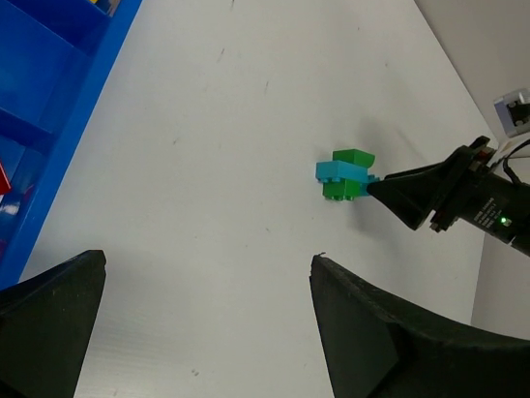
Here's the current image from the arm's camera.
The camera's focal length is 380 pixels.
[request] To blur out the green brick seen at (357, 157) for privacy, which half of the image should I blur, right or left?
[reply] right
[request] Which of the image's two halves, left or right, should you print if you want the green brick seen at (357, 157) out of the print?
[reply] left
